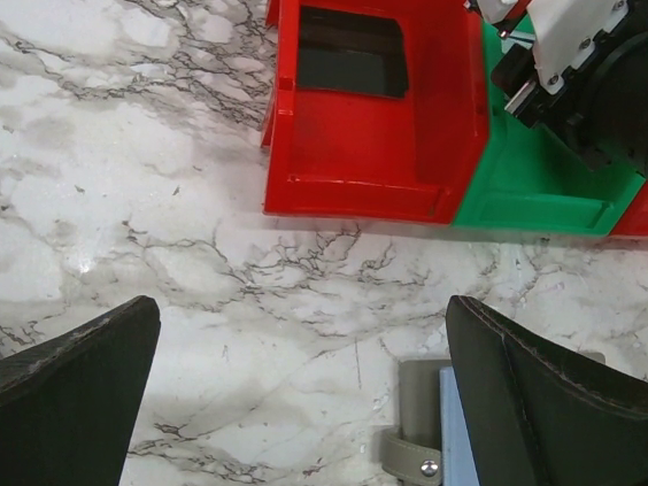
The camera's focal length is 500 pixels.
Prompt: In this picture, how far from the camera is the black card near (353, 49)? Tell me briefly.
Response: 13.9 inches, roughly.

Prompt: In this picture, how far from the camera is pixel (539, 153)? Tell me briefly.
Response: 14.9 inches, roughly.

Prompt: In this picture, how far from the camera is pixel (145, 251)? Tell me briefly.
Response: 11.8 inches, roughly.

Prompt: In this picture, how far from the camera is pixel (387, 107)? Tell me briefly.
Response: 14.0 inches, roughly.

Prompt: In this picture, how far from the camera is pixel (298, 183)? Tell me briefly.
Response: 11.1 inches, roughly.

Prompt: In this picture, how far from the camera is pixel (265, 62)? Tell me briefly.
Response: 13.4 inches, roughly.

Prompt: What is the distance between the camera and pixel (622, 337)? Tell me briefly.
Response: The camera is 14.5 inches from pixel (622, 337).

